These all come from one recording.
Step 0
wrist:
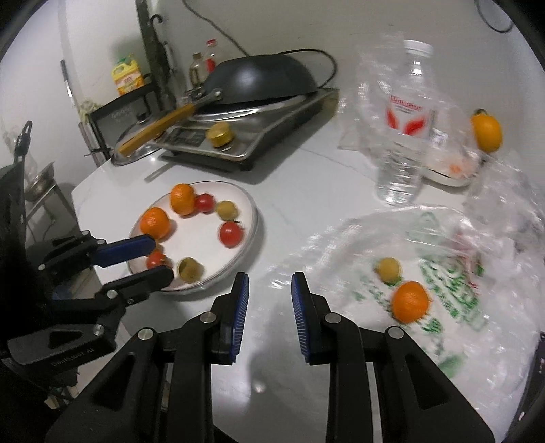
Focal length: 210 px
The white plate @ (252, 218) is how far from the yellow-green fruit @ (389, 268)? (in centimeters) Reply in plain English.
Close to 15.6cm.
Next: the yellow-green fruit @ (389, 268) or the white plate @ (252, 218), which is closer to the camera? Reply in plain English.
That's the yellow-green fruit.
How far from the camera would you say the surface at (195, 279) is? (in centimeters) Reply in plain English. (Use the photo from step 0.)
It's about 20.6cm away.
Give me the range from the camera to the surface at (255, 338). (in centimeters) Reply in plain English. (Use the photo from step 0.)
Depth: 17.0cm.
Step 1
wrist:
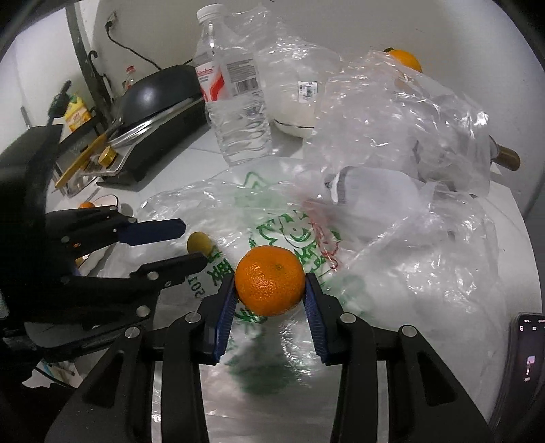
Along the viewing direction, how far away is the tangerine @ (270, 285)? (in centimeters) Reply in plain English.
Depth: 9.8cm.
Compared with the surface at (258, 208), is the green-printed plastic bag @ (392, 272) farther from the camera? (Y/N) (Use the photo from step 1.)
N
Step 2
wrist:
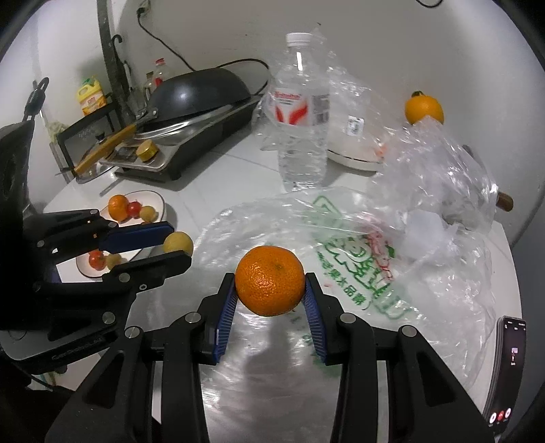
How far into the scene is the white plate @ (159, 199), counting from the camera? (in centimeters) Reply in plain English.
28.7cm, roughly.
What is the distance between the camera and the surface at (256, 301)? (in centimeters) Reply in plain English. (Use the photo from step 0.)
Depth: 19.5cm.
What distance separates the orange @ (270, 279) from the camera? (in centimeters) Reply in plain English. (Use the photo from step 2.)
Roughly 10.0cm from the viewpoint.
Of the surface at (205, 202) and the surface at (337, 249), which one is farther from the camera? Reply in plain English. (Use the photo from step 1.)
The farther one is the surface at (205, 202).
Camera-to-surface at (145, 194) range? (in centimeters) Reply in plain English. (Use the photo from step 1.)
I'd estimate 31.2cm.
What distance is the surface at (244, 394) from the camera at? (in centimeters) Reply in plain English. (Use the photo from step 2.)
The surface at (244, 394) sits about 13.1cm away.
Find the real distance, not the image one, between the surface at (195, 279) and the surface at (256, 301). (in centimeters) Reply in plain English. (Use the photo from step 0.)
Around 6.9cm.
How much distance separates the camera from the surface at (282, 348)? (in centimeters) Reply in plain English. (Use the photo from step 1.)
Maybe 12.5cm.
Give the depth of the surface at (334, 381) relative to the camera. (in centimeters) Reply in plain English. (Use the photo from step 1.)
Close to 10.1cm.
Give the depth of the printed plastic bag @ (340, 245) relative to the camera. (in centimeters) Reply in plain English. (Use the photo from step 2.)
I'd estimate 23.1cm.
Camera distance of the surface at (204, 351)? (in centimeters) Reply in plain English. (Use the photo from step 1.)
The camera is 6.3cm from the surface at (204, 351).
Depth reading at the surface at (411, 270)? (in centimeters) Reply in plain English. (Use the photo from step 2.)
About 16.9cm.
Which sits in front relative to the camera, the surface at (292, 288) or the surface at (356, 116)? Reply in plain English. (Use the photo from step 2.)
That would be the surface at (292, 288).
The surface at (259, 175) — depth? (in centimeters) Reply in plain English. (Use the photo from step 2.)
That's 35.6cm.
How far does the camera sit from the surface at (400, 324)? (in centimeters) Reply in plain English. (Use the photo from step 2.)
Depth: 15.5cm.
